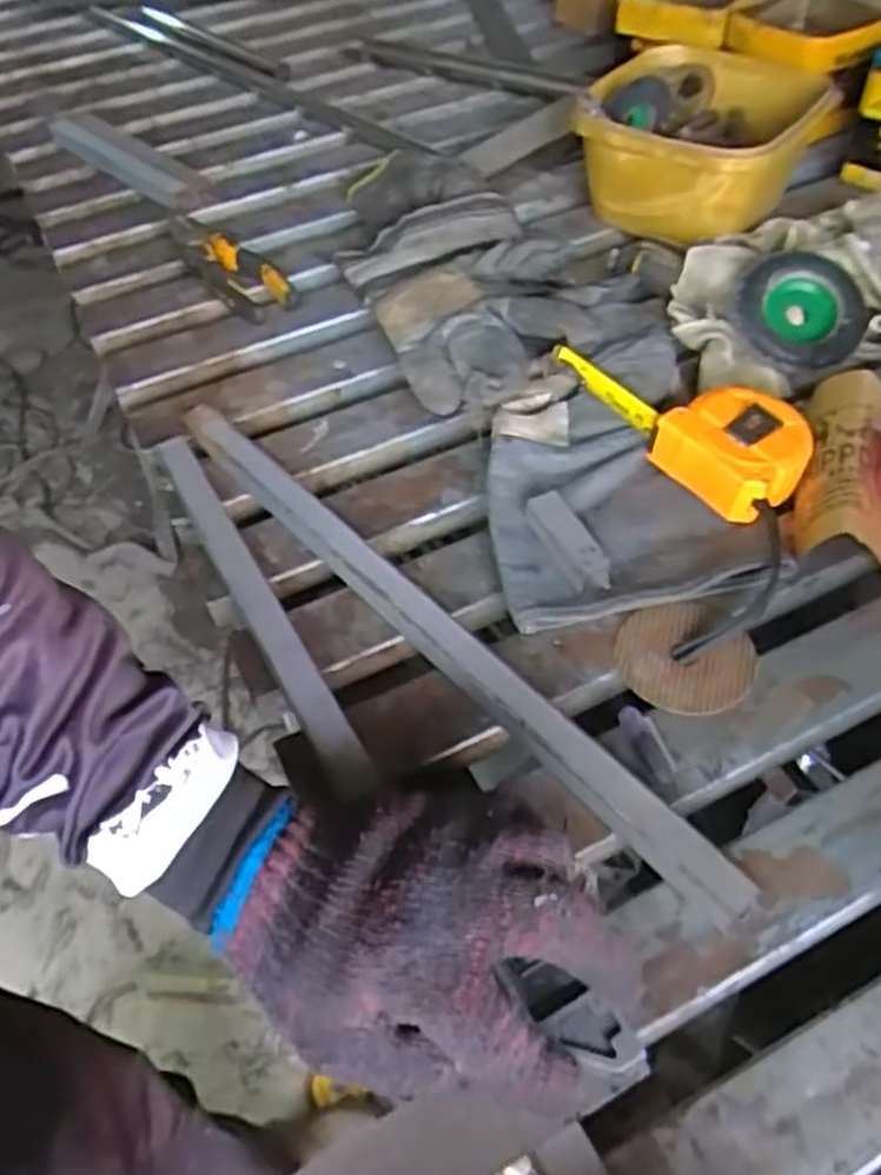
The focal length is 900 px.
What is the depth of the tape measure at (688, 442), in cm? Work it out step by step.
Edges: (563, 347), (777, 508)
Physical span ≈ 16.9 cm
Span in the image = √((777 - 563)² + (508 - 347)²) = 268 px
Distance from the camera = focal length · physical span / span in the image = 900 · 16.9 / 268 = 56.8 cm
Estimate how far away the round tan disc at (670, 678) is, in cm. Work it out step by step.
Edges: (613, 658), (758, 658)
Physical span ≈ 7.7 cm
Span in the image = 758 - 613 = 145 px
Distance from the camera = focal length · physical span / span in the image = 900 · 7.7 / 145 = 47.8 cm
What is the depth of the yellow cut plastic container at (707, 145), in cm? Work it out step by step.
Edges: (576, 104), (839, 104)
Physical span ≈ 21.9 cm
Span in the image = 839 - 576 = 263 px
Distance from the camera = focal length · physical span / span in the image = 900 · 21.9 / 263 = 74.9 cm
